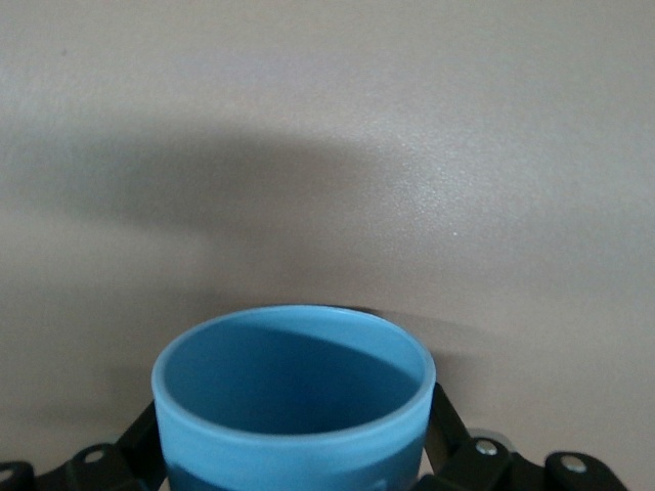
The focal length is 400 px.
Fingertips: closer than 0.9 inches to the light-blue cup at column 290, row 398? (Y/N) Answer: Y
